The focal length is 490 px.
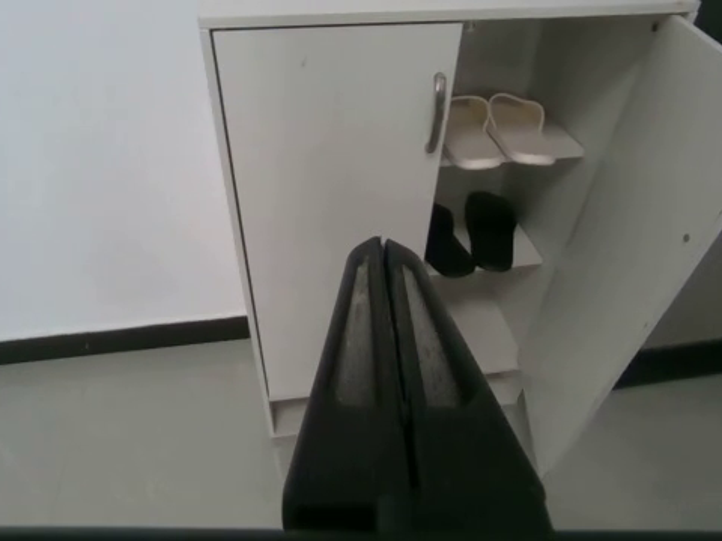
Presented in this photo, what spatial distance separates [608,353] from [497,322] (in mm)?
302

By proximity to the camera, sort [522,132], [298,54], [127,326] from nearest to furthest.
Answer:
[298,54] → [522,132] → [127,326]

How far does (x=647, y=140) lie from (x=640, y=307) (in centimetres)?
19.9

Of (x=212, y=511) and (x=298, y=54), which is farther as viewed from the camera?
(x=212, y=511)

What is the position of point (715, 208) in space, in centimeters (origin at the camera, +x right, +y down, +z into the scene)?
(34.6, -6.1, 49.4)

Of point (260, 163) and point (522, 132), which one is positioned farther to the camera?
point (522, 132)

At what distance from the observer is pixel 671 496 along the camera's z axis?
2.994ft

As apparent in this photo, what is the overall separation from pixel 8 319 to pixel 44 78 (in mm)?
505

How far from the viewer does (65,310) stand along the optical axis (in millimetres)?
935

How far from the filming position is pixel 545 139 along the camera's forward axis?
2.326 feet

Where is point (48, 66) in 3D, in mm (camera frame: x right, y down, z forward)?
(-422, -275, 653)

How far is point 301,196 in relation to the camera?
0.55 meters

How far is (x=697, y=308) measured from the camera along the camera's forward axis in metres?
1.03

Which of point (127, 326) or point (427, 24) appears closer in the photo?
point (427, 24)

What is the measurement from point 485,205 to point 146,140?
1.859ft

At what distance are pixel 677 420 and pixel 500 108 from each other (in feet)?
2.53

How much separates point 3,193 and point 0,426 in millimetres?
455

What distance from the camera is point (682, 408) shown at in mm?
1047

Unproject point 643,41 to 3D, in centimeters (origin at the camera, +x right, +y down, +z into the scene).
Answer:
(31.0, -25.3, 55.6)

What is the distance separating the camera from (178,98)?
28.11 inches

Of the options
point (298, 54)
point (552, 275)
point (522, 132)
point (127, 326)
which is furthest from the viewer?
point (127, 326)

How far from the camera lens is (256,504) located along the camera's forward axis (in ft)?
2.74

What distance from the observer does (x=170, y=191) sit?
2.663ft
